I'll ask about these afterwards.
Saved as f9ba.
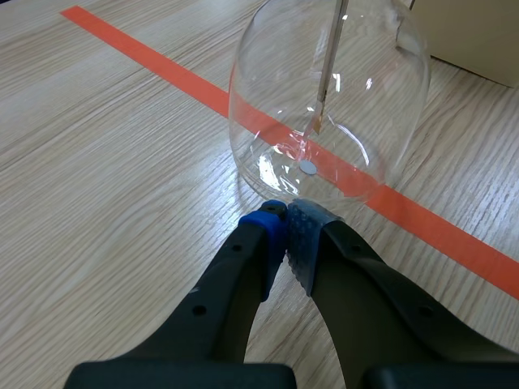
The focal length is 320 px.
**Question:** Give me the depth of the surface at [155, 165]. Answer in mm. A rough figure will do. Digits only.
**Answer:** 199

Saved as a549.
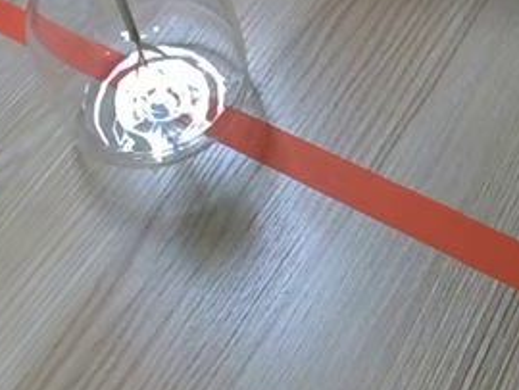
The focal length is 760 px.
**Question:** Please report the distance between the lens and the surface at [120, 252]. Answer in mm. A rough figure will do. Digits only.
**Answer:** 339

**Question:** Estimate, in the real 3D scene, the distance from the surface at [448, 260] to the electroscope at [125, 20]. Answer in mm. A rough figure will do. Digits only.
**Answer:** 163

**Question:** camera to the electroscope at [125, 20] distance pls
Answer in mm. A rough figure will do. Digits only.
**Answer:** 295

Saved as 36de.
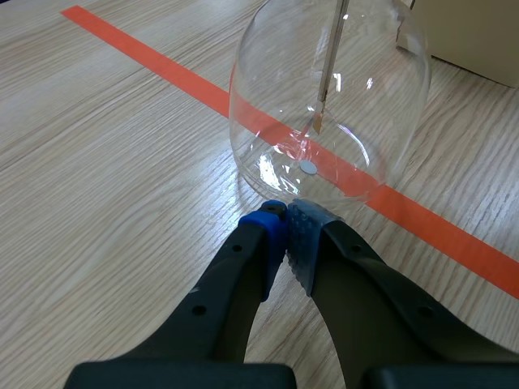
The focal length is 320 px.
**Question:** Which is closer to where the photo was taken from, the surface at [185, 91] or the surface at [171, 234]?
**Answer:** surface at [171, 234]

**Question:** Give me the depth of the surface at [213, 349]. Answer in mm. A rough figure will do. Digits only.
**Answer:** 68

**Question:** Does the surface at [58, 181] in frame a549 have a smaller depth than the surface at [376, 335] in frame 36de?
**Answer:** Nope.

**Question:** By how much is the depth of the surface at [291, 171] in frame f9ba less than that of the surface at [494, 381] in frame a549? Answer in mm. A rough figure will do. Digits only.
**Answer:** 74

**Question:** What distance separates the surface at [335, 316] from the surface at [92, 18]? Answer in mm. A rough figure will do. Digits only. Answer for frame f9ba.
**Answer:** 338

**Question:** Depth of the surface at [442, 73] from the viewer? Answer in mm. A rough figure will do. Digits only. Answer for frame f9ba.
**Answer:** 248

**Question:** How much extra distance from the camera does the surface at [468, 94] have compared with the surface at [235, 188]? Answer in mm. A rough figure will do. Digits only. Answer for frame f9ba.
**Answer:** 43

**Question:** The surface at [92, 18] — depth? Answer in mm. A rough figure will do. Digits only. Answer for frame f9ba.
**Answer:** 297

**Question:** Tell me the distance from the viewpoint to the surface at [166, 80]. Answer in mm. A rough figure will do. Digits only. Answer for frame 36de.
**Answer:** 245

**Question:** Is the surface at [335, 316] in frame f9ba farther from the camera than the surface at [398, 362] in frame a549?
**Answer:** Nope.

